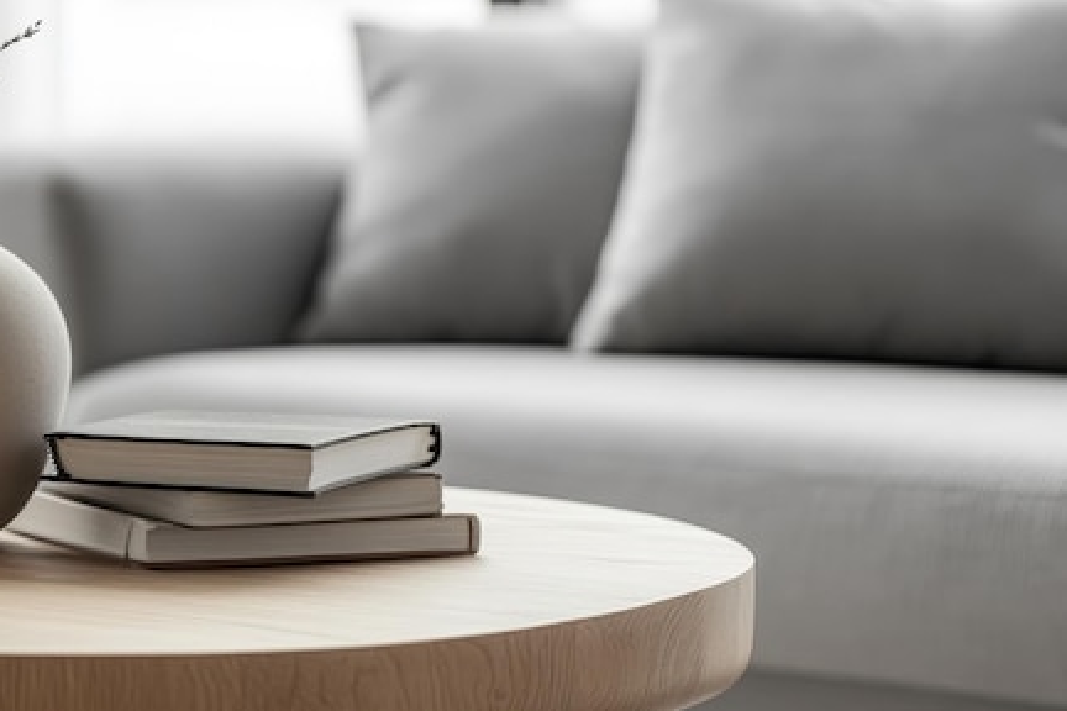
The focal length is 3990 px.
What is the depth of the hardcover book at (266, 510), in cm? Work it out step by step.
Edges: (41, 490), (441, 479)
Actual size ≈ 23.3 cm
Apparent size = sqrt((441 - 41)^2 + (490 - 479)^2) = 400 px
Depth = focal length * actual size / apparent size = 3990 * 23.3 / 400 = 232.4 cm
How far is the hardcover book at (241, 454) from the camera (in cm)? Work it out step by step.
Edges: (48, 447), (439, 459)
Actual size ≈ 22.8 cm
Apparent size = sqrt((439 - 48)^2 + (459 - 447)^2) = 391 px
Depth = focal length * actual size / apparent size = 3990 * 22.8 / 391 = 232.7 cm
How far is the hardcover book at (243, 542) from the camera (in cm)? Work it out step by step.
Edges: (9, 524), (478, 551)
Actual size ≈ 27.3 cm
Apparent size = sqrt((478 - 9)^2 + (551 - 524)^2) = 470 px
Depth = focal length * actual size / apparent size = 3990 * 27.3 / 470 = 231.8 cm
